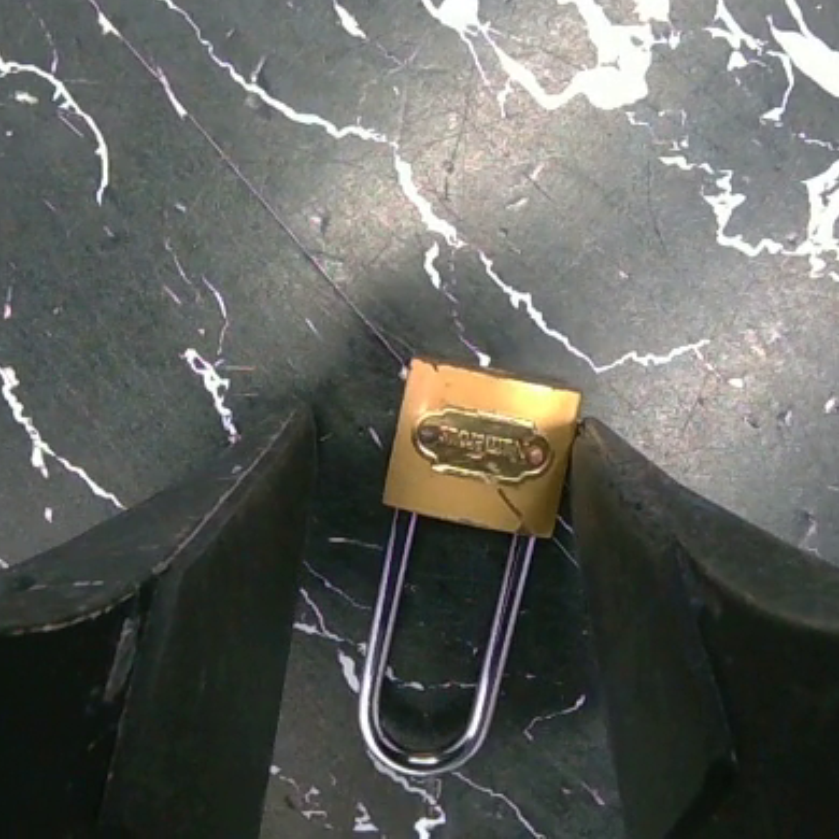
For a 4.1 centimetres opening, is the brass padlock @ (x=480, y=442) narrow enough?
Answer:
yes
